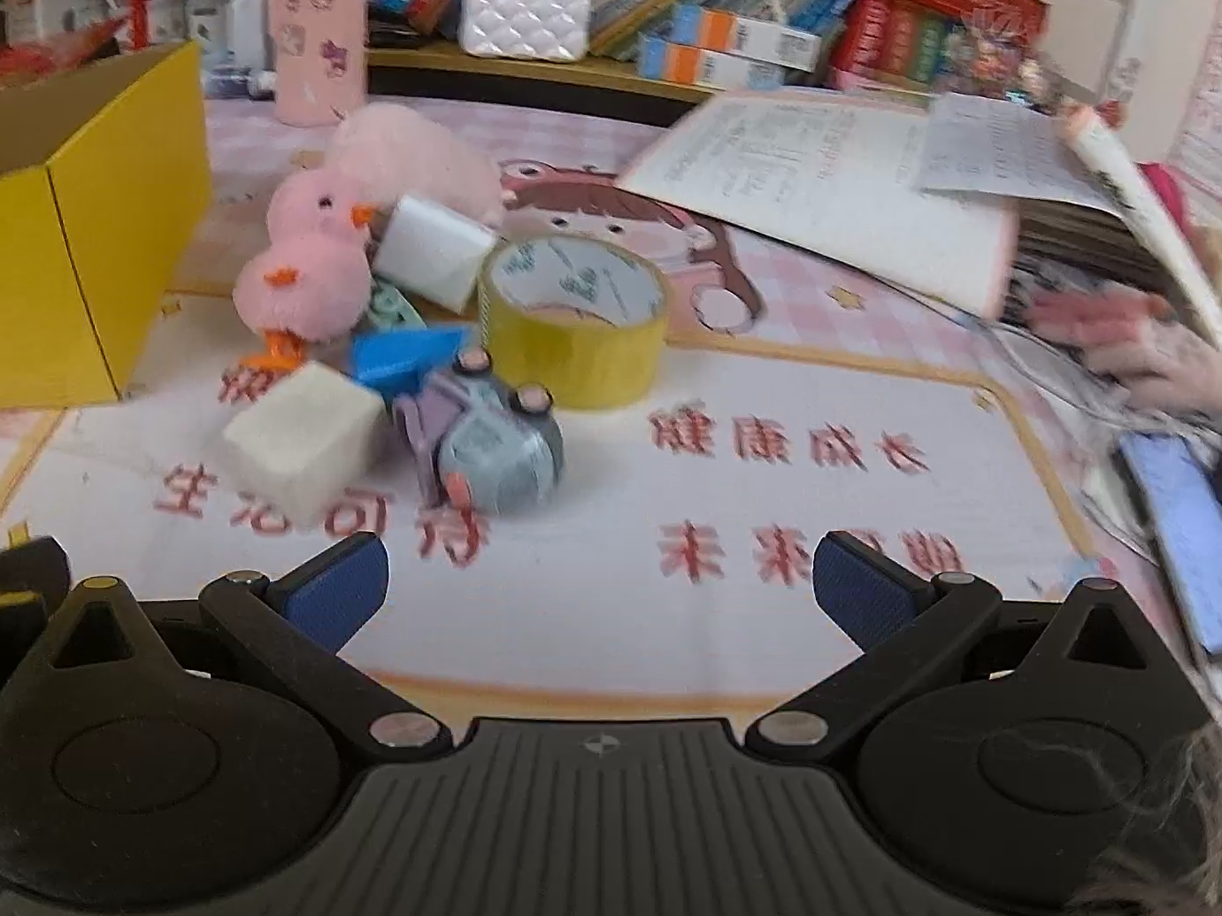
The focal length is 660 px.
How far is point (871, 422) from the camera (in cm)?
31.1
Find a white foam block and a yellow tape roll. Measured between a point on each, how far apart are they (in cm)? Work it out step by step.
White foam block: pixel (318, 429), depth ≈ 22.0 cm
Yellow tape roll: pixel (603, 354), depth ≈ 27.3 cm
Difference across the image ≈ 10.5 cm
Depth difference = 27.3 - 22.0 = 5.3 cm
Straight-line distance = √(difference across the image² + depth difference²) = √(10.5² + 5.3²) = 11.8 cm
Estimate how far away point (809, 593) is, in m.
0.23
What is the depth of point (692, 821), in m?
0.04
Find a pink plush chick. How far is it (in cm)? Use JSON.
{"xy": [303, 289], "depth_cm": 24.2}
